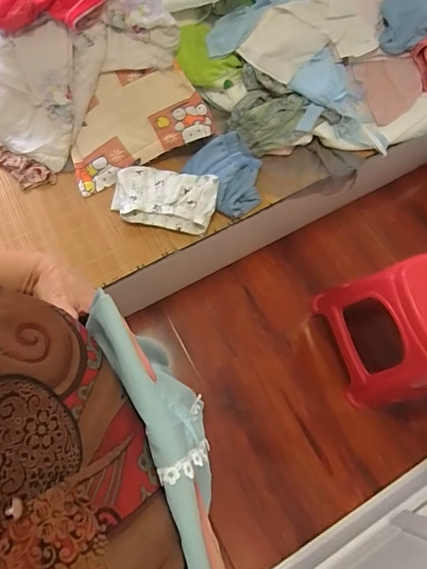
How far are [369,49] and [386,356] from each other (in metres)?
0.99

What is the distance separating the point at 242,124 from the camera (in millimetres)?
1060

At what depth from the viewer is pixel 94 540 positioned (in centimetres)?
26.0

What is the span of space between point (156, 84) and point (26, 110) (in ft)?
1.22

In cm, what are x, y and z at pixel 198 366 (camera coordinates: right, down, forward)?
(-5.6, 22.4, 130.6)

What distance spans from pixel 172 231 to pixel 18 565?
2.739ft

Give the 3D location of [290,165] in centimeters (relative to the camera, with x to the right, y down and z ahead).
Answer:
(21.2, -34.2, 112.7)

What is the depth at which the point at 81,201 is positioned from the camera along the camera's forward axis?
1.04m

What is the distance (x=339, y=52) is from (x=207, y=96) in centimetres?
39.7

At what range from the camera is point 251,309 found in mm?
1401

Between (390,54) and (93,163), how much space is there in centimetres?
93.4

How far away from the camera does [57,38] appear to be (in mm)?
920

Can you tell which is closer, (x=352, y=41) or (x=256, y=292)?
(x=352, y=41)

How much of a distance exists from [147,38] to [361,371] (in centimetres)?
105.1

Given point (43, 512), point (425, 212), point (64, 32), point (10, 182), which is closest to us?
point (43, 512)

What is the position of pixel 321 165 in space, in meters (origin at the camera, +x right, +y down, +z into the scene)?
(0.296, -0.341, 1.130)

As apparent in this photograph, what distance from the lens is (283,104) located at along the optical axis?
106.4cm

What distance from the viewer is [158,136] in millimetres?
1018

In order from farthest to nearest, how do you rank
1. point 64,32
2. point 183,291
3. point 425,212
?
point 425,212, point 183,291, point 64,32

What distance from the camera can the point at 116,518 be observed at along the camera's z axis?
0.28 meters

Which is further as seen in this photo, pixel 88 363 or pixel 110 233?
pixel 110 233

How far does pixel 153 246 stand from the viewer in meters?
1.02

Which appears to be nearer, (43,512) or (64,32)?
(43,512)
